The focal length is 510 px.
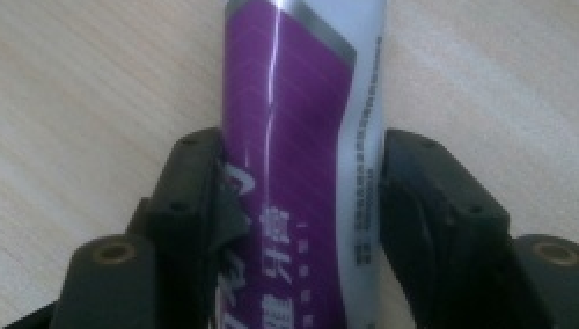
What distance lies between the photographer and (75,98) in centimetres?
12.0

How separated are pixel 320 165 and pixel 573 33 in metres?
0.081

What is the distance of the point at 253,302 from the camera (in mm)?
82

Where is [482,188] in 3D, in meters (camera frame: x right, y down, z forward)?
(0.029, 0.004, 0.077)

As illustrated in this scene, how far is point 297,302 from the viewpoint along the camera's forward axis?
0.081 m

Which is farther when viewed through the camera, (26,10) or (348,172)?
(26,10)

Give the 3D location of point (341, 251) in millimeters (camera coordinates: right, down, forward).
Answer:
(8, 14, 83)

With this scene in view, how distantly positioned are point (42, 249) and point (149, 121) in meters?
0.041

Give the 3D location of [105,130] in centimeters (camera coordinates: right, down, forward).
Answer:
(-4.5, -0.8, 12.0)

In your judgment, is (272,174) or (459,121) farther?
(459,121)

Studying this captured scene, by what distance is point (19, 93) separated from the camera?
0.120 metres

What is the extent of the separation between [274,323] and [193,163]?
0.029m

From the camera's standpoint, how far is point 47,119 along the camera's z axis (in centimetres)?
12.0

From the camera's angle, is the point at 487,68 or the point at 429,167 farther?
the point at 487,68

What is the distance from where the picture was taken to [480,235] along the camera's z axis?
2.80 inches

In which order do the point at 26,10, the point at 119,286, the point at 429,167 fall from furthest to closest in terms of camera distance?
the point at 26,10
the point at 429,167
the point at 119,286

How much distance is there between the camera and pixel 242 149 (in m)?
0.082

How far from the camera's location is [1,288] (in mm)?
121

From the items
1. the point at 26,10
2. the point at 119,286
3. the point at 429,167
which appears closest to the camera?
the point at 119,286

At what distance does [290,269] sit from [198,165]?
0.023 m

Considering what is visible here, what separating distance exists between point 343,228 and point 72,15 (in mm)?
86

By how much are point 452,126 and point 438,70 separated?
0.014 meters

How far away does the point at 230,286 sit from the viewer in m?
0.084
